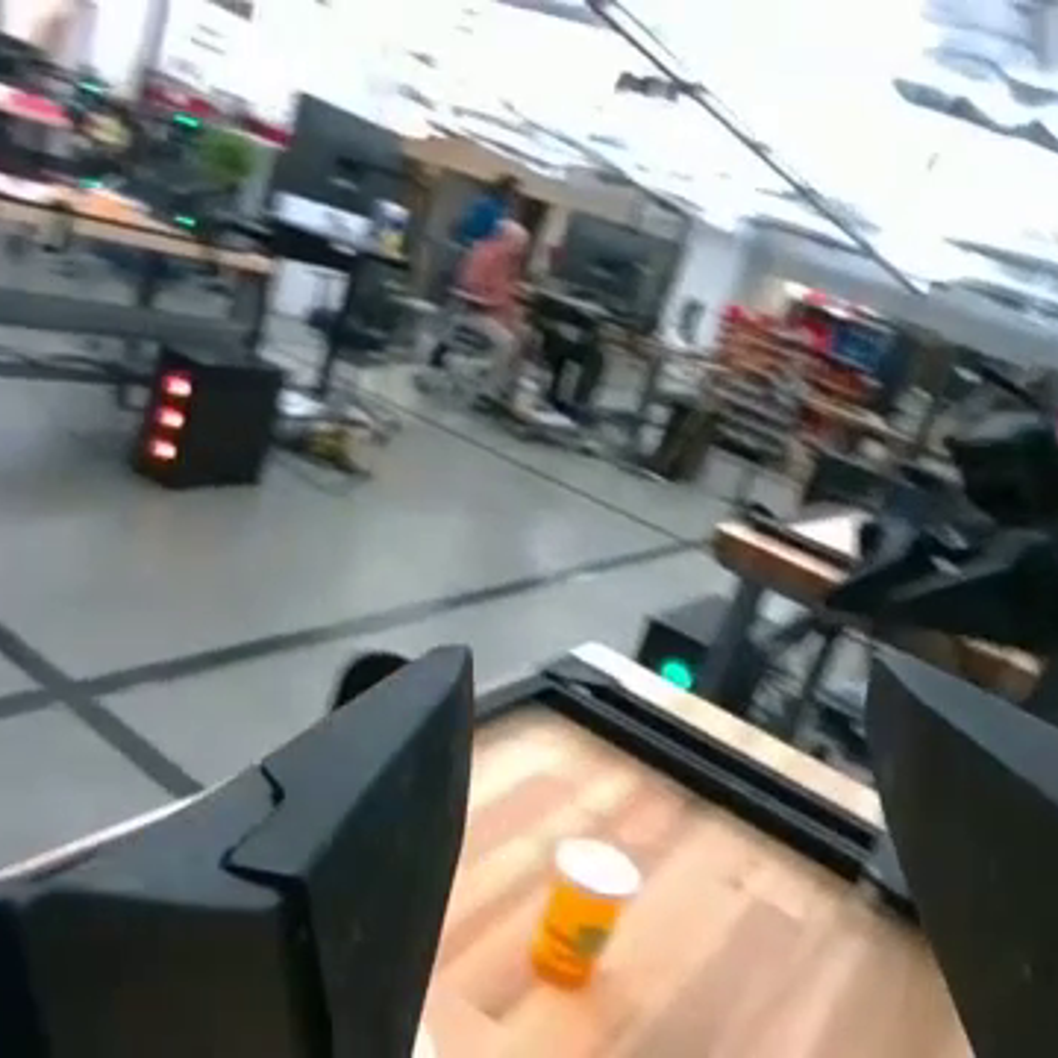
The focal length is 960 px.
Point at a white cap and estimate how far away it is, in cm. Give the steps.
Location: (595, 865)
Opposite edges: (557, 847), (636, 886)
Span in the image = √((636 - 557)² + (886 - 847)²) = 88 px
Real span ≈ 4.8 cm
Distance from the camera = focal length · real span / span in the image = 960 · 4.8 / 88 = 52.4 cm
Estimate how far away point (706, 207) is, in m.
5.158
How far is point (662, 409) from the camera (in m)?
5.344
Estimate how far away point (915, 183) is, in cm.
484.7
